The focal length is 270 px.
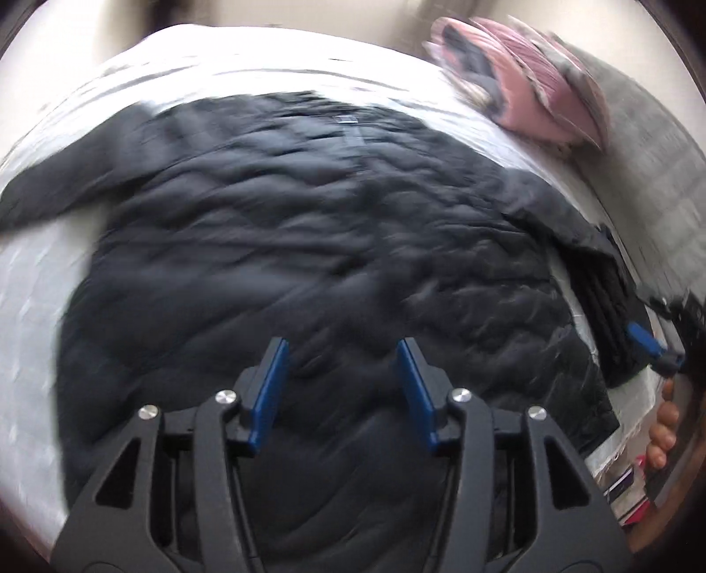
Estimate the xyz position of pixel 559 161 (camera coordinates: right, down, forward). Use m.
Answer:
(0.780, -0.437, 0.683)

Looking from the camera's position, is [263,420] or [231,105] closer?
[263,420]

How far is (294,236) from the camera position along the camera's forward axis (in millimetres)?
240

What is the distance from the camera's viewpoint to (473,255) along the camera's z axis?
28.3 centimetres

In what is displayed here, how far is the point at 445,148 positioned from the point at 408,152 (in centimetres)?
11.3

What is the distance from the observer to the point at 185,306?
181mm

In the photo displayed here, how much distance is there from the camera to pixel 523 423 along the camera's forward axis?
0.063 metres

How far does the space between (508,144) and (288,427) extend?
0.909m

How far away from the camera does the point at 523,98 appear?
1.939 feet

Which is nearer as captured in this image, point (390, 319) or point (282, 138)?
point (390, 319)

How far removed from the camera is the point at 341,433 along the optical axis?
0.162m

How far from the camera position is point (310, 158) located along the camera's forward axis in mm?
294

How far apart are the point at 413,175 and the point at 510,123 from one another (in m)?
0.704

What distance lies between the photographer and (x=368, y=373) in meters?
0.190

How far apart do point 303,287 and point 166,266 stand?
0.125m

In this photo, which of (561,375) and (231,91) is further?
(231,91)

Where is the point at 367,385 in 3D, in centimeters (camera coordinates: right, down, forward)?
(1.6, 7.4, 18.5)

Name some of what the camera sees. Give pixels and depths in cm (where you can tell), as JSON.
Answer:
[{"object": "white quilted mattress", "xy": [35, 282]}, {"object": "big black quilted puffer jacket", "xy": [309, 229], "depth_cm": 24.8}]
